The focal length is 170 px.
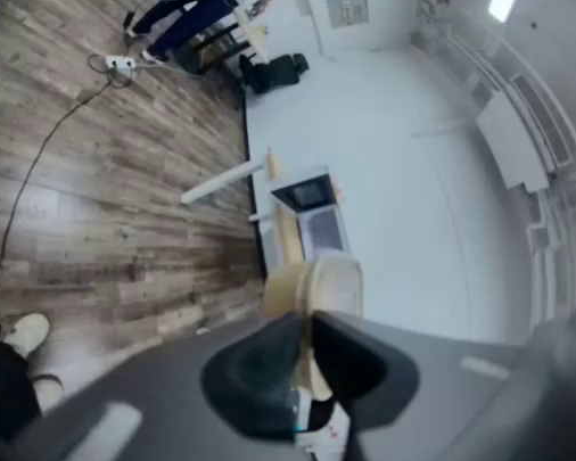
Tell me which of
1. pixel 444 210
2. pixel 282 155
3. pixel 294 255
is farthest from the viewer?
pixel 282 155

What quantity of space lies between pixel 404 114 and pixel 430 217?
1.255 meters

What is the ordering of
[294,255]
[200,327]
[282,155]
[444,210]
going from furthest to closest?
[282,155], [444,210], [200,327], [294,255]

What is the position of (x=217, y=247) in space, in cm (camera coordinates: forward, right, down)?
(138.9, -58.3, 14.3)

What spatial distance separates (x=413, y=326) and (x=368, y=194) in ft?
4.621

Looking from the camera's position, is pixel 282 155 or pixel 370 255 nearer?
pixel 370 255

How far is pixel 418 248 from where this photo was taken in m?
1.376

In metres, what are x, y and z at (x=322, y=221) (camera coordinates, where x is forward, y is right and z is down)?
(0.927, 0.190, -0.050)

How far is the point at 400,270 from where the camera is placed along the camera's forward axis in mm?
1415

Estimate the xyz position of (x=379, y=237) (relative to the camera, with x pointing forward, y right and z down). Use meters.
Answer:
(1.515, 0.879, 0.070)

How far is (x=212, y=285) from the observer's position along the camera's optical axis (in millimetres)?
1234

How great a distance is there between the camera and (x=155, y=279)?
0.834 meters

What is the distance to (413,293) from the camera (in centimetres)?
134.5

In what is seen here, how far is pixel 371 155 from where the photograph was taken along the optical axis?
161.3 centimetres

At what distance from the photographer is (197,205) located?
49.85 inches

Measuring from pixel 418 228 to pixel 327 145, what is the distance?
1325 millimetres

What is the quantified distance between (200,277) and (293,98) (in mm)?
2437

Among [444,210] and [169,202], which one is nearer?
[169,202]

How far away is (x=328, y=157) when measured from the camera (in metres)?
1.778

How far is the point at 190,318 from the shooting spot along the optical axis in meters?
0.977

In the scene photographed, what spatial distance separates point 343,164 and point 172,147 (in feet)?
5.221

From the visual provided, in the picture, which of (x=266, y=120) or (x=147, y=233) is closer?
(x=147, y=233)

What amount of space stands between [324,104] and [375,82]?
0.764m
